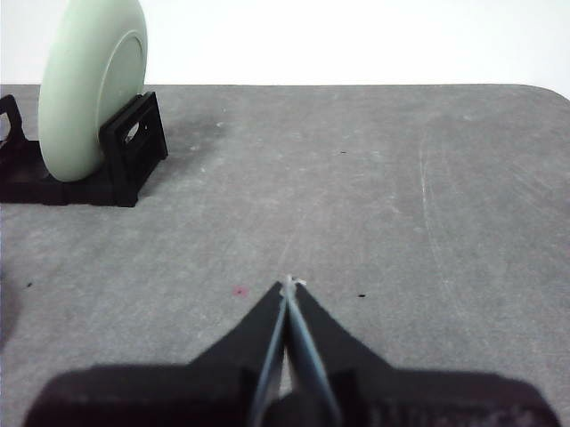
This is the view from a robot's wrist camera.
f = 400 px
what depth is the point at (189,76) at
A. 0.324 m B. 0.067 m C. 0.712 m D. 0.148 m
C.
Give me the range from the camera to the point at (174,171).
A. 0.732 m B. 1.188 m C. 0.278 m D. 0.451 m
D.
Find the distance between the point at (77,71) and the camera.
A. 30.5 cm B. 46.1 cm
A.
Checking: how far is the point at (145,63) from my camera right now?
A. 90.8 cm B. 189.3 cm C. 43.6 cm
C.
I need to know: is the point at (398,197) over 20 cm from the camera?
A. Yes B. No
A.
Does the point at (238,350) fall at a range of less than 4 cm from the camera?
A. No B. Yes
A.
